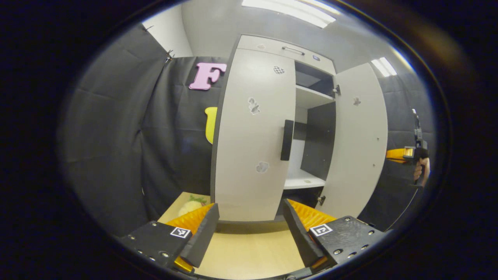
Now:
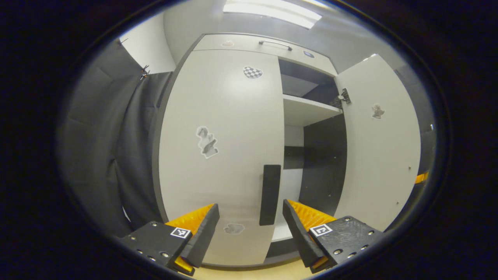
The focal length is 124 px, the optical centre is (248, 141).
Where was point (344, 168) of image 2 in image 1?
[333, 139]
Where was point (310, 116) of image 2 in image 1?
[313, 101]
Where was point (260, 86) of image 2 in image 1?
[283, 80]
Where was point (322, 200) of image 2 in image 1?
[318, 164]
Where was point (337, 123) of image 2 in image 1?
[330, 108]
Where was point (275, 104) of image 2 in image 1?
[291, 93]
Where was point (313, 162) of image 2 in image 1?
[312, 135]
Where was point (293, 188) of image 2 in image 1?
[298, 154]
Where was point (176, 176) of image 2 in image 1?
[232, 126]
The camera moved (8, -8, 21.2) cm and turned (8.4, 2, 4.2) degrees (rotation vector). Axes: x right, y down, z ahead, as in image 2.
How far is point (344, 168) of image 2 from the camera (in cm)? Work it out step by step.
Match in image 1: (333, 139)
Lens distortion: too large to triangulate
Estimated depth ≈ 34.4 cm
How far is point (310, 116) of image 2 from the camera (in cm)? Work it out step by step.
Match in image 1: (313, 101)
Lens distortion: too large to triangulate
Estimated depth ≈ 45.3 cm
